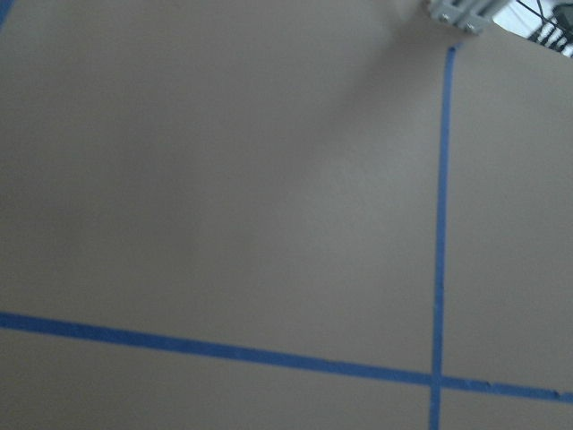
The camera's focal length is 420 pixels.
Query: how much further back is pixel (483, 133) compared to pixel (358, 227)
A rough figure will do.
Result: 71 mm.
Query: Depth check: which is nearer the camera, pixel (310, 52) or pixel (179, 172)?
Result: Pixel (179, 172).
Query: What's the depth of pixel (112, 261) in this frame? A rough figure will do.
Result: 290 mm.
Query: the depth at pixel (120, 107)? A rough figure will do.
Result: 321 mm.
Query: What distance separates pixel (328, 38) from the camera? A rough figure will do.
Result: 398 mm.
